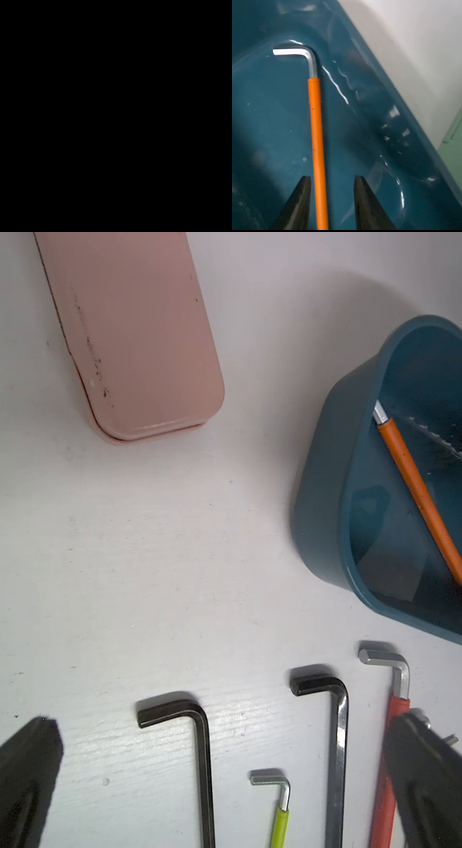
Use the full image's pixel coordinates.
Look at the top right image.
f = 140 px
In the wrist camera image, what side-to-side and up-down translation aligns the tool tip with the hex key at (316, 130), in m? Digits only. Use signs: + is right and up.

-0.013, 0.005

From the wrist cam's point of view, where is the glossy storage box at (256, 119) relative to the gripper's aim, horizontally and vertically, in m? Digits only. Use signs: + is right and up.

-0.072, 0.012

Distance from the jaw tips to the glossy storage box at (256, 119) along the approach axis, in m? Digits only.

0.056

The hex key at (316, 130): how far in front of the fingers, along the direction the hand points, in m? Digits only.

0.049

